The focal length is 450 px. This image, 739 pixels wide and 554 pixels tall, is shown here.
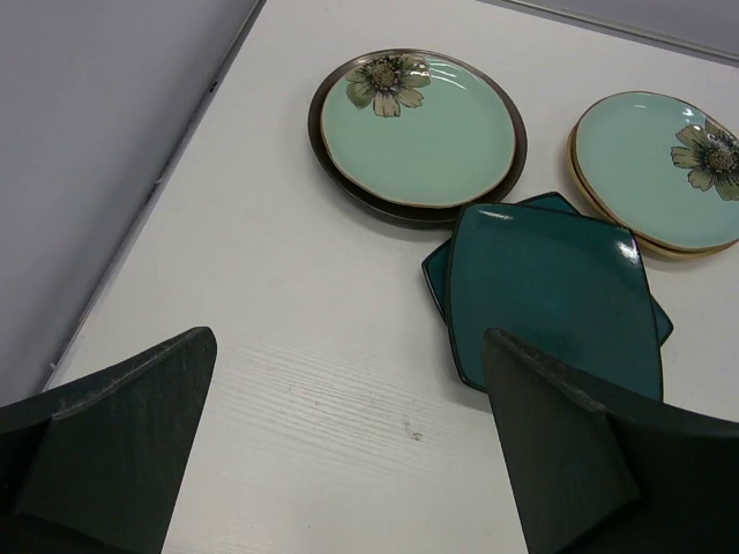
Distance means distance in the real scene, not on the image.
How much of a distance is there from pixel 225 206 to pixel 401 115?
200 mm

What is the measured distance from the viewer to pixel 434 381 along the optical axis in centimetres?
37.7

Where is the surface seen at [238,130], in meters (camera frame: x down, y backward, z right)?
(-0.159, -0.467, -0.131)

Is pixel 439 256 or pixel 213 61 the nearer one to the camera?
pixel 439 256

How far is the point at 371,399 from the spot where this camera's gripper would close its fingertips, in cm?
23.1

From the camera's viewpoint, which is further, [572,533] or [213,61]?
[213,61]

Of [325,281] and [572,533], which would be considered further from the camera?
[325,281]

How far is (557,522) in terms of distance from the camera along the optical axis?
3.67 inches

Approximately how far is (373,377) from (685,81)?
0.537 m

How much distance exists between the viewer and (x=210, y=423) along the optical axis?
352mm

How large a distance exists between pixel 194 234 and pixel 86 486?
36.0 centimetres

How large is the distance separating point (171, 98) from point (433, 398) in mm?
402

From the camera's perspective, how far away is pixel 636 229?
1.368 feet

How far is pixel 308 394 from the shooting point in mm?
366

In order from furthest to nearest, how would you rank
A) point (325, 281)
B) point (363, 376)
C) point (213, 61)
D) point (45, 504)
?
point (213, 61) > point (325, 281) > point (363, 376) > point (45, 504)

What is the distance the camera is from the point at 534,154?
1.583 feet

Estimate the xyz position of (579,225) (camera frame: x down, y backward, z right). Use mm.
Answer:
(-55, -421, 201)

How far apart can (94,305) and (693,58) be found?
74.2 centimetres

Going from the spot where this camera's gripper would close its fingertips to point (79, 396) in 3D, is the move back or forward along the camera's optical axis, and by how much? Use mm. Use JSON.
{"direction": "back", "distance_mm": 62}

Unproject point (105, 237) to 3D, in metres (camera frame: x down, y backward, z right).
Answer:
(-0.044, -0.414, -0.239)

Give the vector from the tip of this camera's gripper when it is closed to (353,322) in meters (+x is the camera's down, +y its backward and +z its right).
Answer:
(0.016, -0.243, -0.004)

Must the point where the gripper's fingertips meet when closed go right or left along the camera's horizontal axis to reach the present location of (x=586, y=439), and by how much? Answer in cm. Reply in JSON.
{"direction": "right", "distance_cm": 4.5}

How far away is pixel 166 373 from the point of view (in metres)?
0.113

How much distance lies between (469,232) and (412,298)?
0.077 metres

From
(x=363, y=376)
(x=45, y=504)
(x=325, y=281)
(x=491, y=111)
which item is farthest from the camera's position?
(x=491, y=111)

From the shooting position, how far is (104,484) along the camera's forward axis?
87mm

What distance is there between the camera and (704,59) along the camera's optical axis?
585 millimetres
